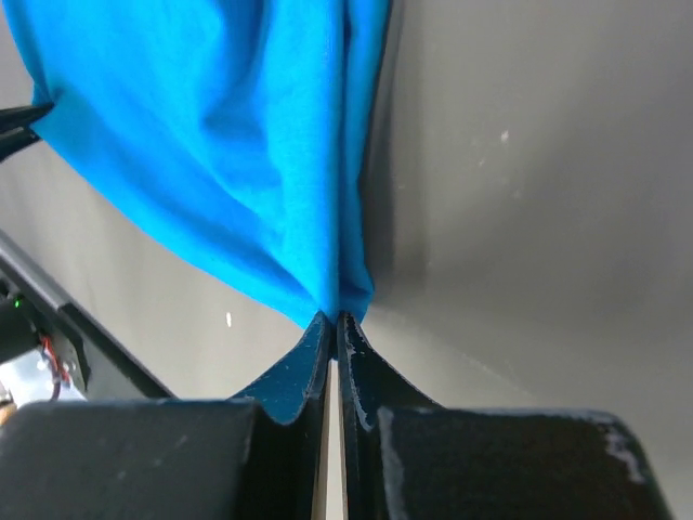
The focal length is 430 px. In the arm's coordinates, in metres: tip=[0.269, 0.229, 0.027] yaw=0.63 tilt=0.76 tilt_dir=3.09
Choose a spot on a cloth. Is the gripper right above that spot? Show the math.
Cloth: at (239, 152)
Where the gripper would land: (363, 301)
Offset right in the picture ≈ -0.052 m
Offset up in the picture ≈ 0.051 m
Picture right, in the arm's axes = (cos(yaw), sin(yaw)) = (cos(0.63), sin(0.63)) = (0.808, 0.589)
Picture up, in the arm's axes = (-sin(yaw), cos(yaw)) = (-0.589, 0.808)
Move = offset right · picture right + offset up · picture up = -0.052 · (0.808, 0.589) + 0.051 · (-0.589, 0.808) = (-0.072, 0.011) m
Target = tip + move = (0.269, 0.229) + (-0.072, 0.011) = (0.197, 0.240) m
Distance to move = √((-0.072)² + 0.011²) = 0.073 m
Lined up (within 0.02 m)? 0.073 ≥ 0.02, so no
